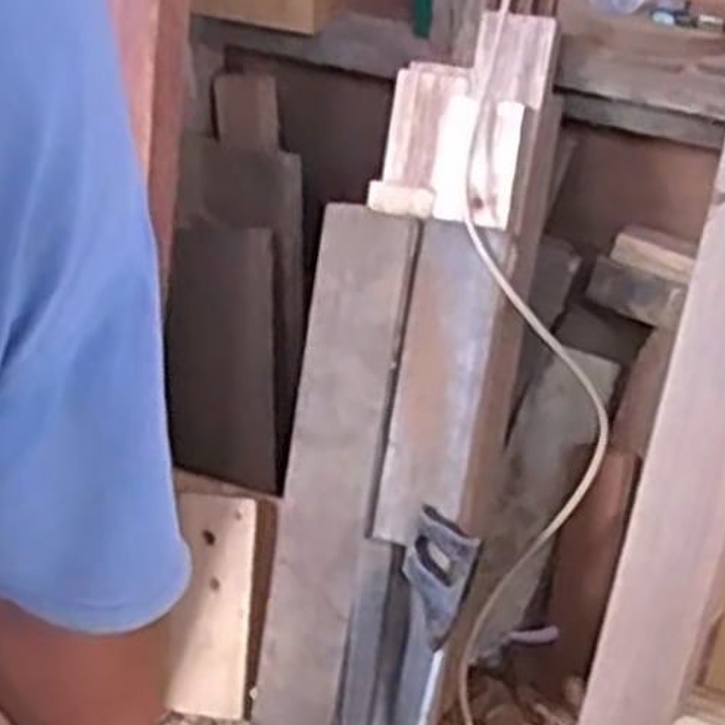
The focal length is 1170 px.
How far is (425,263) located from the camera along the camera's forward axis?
1351 millimetres

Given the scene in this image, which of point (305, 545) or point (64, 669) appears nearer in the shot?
point (64, 669)

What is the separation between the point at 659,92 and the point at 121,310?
43.43 inches

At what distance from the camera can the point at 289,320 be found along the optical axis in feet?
5.23

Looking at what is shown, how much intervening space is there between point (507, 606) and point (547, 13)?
29.95 inches

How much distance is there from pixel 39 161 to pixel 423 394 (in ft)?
3.56

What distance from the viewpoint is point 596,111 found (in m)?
1.38

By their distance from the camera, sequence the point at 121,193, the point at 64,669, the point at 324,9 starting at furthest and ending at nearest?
the point at 324,9, the point at 64,669, the point at 121,193

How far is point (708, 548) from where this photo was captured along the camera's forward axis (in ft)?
3.81

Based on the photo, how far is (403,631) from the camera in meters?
1.37

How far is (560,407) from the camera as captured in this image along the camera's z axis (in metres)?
1.58

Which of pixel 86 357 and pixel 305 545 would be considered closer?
pixel 86 357

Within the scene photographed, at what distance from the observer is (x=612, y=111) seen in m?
1.37

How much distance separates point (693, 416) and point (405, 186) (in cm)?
46.9

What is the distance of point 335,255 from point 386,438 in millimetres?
220

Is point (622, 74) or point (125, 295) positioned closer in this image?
point (125, 295)

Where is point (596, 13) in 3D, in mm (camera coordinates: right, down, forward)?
(279, -415, 1398)

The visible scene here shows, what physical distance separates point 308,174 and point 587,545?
61.4cm

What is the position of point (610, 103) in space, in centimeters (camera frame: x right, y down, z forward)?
(29.2, -30.3, 137.1)

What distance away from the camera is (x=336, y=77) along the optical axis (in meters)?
1.53

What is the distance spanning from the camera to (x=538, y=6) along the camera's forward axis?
1433 mm

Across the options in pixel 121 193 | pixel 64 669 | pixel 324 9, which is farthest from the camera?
pixel 324 9

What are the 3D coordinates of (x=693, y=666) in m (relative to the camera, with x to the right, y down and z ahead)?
(0.351, 0.323, 1.209)
